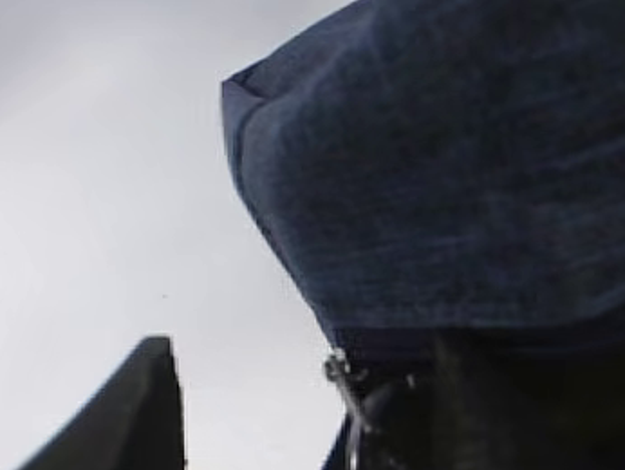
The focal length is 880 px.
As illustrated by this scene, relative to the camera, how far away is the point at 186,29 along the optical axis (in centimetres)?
30.3

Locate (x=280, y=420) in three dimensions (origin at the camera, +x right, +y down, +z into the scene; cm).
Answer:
(-0.9, 5.5, 26.3)

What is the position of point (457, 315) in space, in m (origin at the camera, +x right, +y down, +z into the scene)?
(0.019, 0.011, 0.119)

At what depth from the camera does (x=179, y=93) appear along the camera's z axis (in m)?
0.296

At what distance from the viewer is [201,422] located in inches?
10.42

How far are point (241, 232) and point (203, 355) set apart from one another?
0.132 feet

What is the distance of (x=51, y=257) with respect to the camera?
28.3 centimetres

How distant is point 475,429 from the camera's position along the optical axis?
9.4cm

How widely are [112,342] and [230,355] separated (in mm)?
37

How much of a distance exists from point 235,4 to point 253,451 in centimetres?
14.9

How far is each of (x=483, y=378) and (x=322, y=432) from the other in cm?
16.5

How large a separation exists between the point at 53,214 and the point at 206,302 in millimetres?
60

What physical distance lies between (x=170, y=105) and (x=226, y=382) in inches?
3.71

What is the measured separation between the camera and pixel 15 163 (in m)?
0.294

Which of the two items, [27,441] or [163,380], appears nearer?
[163,380]

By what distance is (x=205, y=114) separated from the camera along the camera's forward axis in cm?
29.4

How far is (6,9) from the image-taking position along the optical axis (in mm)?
310

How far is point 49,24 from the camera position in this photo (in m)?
0.307

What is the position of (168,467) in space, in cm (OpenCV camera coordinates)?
(-1.8, 2.8, 10.9)

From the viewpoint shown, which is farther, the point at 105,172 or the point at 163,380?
the point at 105,172

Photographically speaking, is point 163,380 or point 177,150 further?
point 177,150
